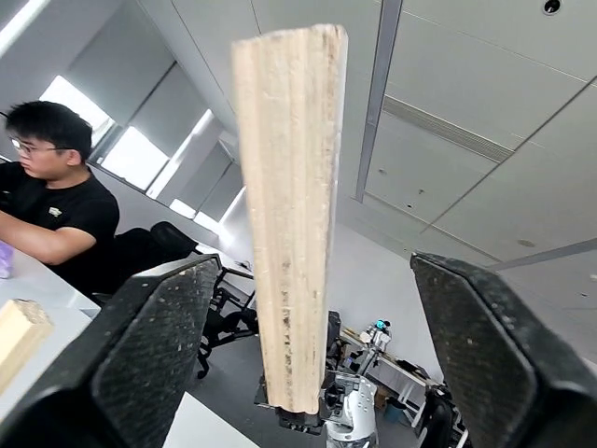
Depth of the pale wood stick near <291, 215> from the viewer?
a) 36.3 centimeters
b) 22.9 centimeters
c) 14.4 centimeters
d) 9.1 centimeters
d
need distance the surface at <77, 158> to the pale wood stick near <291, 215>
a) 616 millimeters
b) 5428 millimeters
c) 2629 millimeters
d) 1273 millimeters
d
